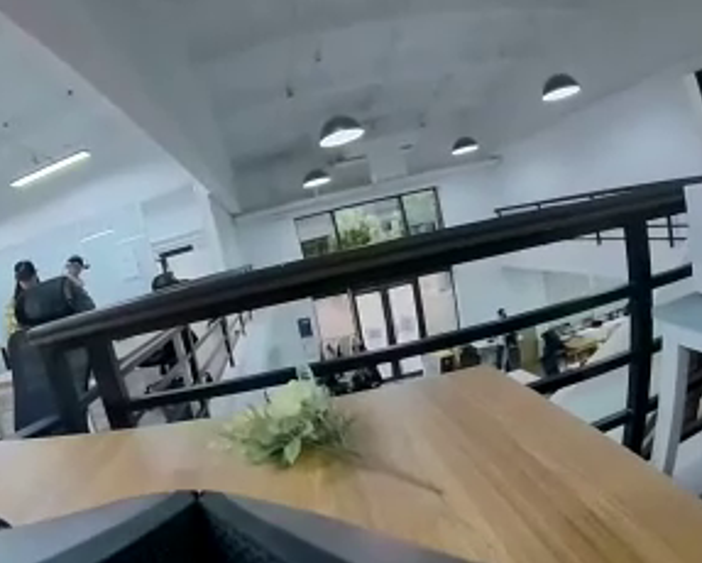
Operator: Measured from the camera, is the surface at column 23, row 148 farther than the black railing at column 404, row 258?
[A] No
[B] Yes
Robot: B
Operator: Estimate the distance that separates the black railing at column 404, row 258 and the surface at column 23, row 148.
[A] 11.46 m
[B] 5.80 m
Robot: B
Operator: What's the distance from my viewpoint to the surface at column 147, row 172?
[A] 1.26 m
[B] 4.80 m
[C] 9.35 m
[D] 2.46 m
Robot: B
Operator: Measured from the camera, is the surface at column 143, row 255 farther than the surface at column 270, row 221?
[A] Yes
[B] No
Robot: B
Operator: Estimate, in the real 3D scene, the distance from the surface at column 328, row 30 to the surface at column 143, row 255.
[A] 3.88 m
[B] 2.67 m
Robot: A
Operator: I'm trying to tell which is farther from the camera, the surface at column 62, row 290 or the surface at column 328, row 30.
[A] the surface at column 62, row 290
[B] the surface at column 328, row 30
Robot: B
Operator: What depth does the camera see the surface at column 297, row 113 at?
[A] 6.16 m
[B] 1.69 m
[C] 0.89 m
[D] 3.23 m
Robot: A
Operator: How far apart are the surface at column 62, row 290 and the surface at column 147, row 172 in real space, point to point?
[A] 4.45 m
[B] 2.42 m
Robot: A
